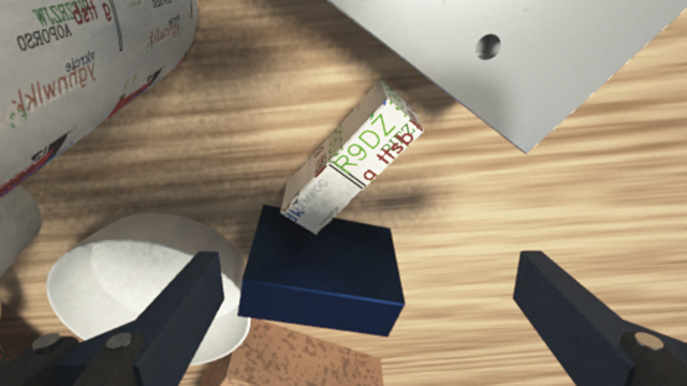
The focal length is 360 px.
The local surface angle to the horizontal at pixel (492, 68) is 0 degrees.
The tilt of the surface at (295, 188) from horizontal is 89 degrees.
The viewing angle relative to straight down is 34 degrees.
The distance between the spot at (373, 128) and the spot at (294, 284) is 0.074 metres.
